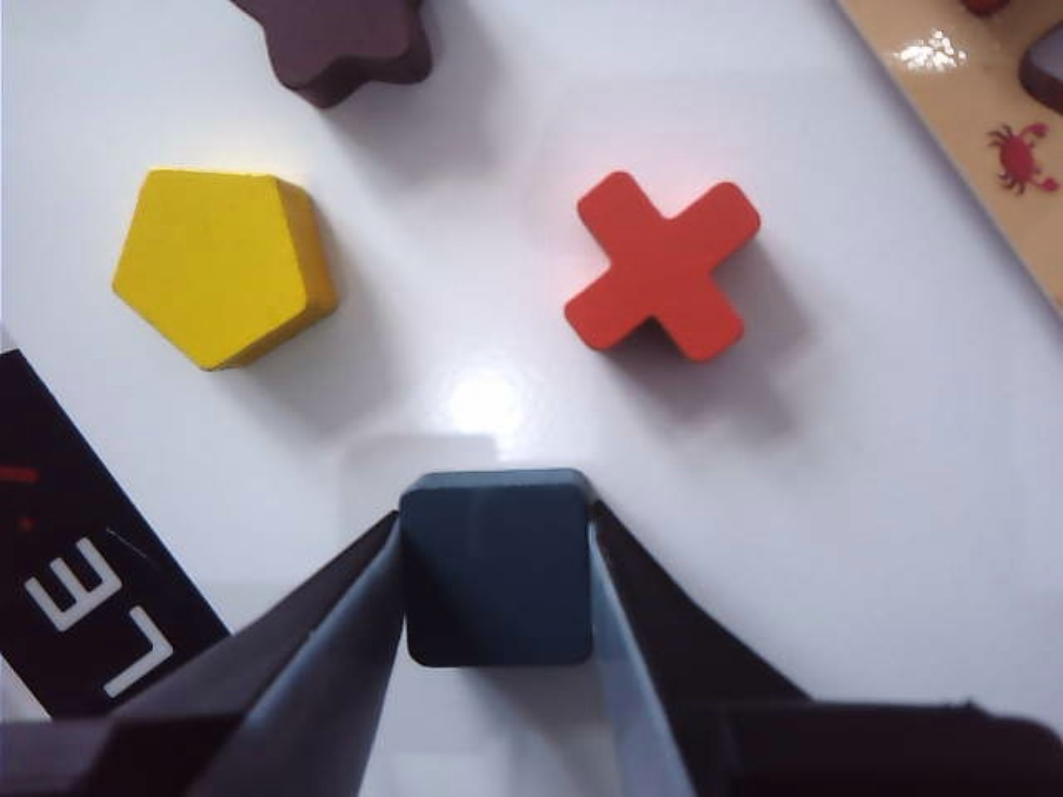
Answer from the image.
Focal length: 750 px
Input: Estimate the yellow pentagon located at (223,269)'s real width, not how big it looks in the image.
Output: 3.6 centimetres.
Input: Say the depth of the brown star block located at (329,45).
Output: 12.3 centimetres.
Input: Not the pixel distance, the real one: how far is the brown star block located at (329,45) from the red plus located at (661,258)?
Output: 6.4 centimetres.
